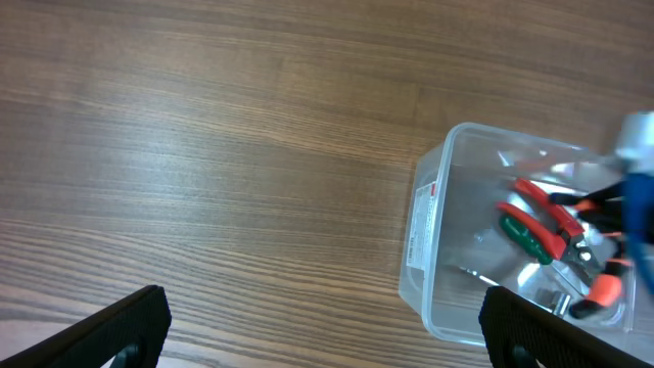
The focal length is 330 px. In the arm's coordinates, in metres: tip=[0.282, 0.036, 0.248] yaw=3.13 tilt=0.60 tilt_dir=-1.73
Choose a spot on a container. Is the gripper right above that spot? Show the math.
Container: at (468, 170)
Spot straight below the gripper: (300, 248)
Offset right in the picture: about 0.192 m
Offset up in the picture: about 0.090 m
Picture right, in the arm's axes = (cos(yaw), sin(yaw)) = (cos(3.13), sin(3.13)) = (-1.000, 0.012)
Picture up, in the arm's axes = (-sin(yaw), cos(yaw)) = (-0.012, -1.000)
Move = offset right * picture right + offset up * picture up = 0.192 * (-1.000, 0.012) + 0.090 * (-0.012, -1.000) = (-0.193, -0.088) m
New position = tip + move = (0.282, 0.036) + (-0.193, -0.088) = (0.089, -0.052) m
Distance to move = sqrt((-0.193)^2 + (-0.088)^2) = 0.212 m
Lined up (within 0.02 m)? 0.212 >= 0.02, so no
